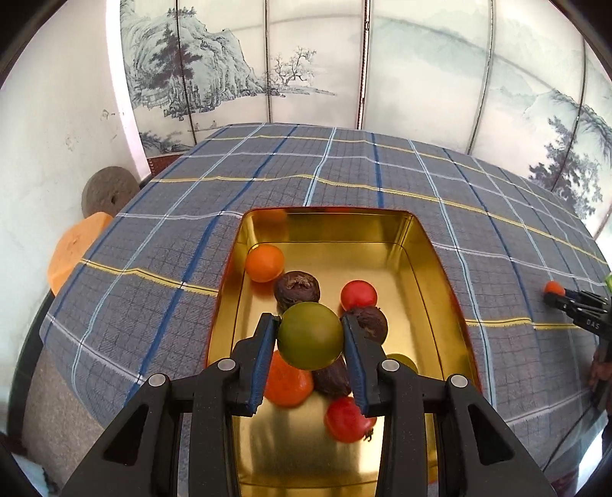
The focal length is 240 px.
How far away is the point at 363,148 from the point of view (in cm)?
46.0

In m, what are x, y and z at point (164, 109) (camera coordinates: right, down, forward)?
(-0.866, -0.906, 1.016)

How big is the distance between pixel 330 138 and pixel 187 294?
0.47 meters

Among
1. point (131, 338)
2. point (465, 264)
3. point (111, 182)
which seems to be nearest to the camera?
point (131, 338)

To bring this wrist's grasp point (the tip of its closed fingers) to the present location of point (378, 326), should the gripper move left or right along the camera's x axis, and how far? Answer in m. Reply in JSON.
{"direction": "right", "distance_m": 0.053}

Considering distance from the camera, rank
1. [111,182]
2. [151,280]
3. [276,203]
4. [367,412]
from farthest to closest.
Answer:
[111,182] > [276,203] > [151,280] > [367,412]

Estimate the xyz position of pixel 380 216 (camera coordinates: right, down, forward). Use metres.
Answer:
(0.075, -0.043, 0.230)

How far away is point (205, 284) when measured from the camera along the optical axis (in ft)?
0.73

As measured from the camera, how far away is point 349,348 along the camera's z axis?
92 mm

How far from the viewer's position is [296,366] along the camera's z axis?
0.10 meters

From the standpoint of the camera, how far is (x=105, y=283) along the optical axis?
8.44 inches

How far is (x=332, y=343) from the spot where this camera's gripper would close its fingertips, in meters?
0.03

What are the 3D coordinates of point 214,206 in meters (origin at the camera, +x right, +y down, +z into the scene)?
(-0.133, -0.075, 0.313)

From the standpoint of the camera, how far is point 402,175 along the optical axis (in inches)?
15.10

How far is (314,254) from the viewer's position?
0.25m

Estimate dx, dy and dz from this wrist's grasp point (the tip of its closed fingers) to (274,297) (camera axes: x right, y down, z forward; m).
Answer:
(-0.029, 0.001, 0.083)

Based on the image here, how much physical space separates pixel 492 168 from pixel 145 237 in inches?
32.75

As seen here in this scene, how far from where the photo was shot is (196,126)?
3.641ft

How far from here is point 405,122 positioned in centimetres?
76.3

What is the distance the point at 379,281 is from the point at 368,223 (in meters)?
0.06

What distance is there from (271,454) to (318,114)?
109.5 centimetres

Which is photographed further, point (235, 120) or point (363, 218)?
point (235, 120)

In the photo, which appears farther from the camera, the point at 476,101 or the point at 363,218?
the point at 476,101

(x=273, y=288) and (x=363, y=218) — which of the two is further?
(x=363, y=218)

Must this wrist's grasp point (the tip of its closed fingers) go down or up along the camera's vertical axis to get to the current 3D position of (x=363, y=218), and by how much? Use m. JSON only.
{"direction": "up", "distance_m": 0.075}

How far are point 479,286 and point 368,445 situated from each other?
0.683 feet

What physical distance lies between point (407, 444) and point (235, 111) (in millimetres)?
1348
